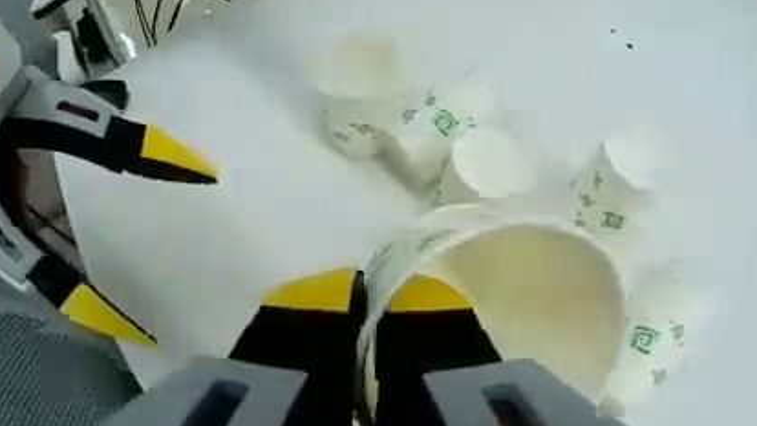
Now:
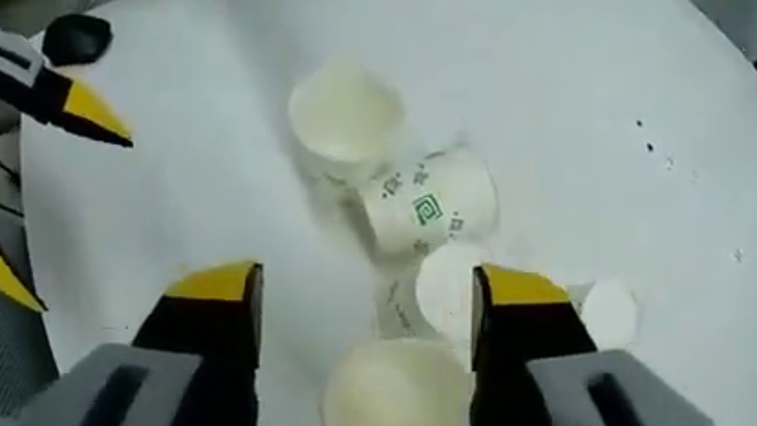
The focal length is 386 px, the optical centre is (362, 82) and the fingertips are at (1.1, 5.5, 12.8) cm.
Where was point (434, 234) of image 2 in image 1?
[456, 135]
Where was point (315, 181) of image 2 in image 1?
[346, 139]
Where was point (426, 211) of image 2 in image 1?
[445, 123]
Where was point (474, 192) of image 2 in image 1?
[481, 99]
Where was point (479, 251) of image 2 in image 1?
[501, 133]
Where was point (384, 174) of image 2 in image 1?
[402, 107]
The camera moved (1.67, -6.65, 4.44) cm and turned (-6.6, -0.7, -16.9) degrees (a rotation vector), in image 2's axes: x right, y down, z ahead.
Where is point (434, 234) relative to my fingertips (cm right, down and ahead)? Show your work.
Match in image 1: (456, 135)
Lens distortion: too large to triangulate
Depth ≈ 23.3 cm
Right of the camera ≈ 4.6 cm
Down from the camera ≈ 9.9 cm
Offset = (right, down, depth) - fingertips = (4.6, 9.9, 23.3) - (1.1, 5.5, 12.8) = (3.5, 4.4, 10.5) cm
Between the fingers? no
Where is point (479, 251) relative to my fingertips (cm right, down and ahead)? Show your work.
Match in image 1: (501, 133)
Lens distortion: too large to triangulate
Depth ≈ 19.1 cm
Right of the camera ≈ 6.4 cm
Down from the camera ≈ 9.3 cm
Offset = (right, down, depth) - fingertips = (6.4, 9.3, 19.1) - (1.1, 5.5, 12.8) = (5.3, 3.8, 6.3) cm
Between the fingers? no
